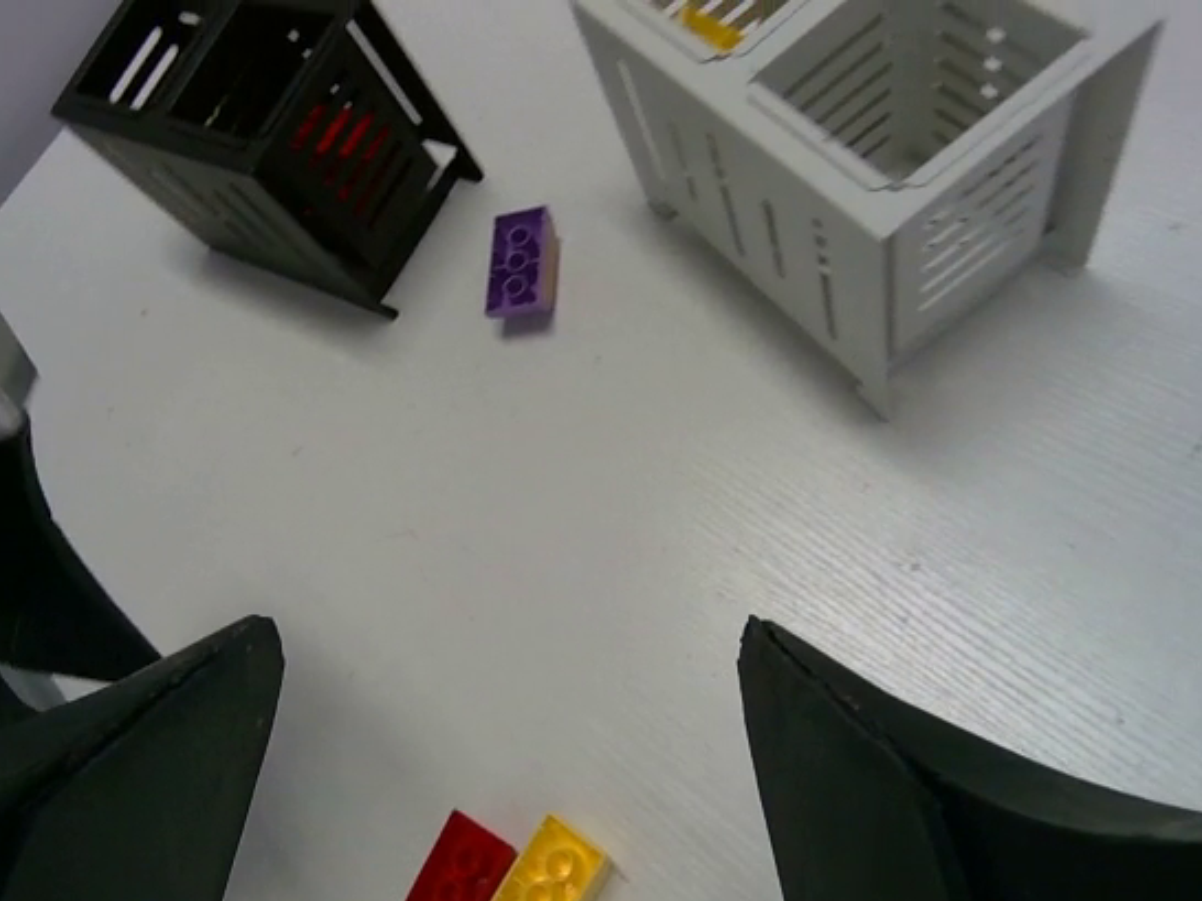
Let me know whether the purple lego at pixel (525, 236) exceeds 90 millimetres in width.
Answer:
no
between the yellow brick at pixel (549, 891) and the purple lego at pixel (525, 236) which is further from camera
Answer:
purple lego
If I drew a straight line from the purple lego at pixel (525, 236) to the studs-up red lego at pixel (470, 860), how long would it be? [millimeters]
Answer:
322
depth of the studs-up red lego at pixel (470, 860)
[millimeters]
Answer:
369
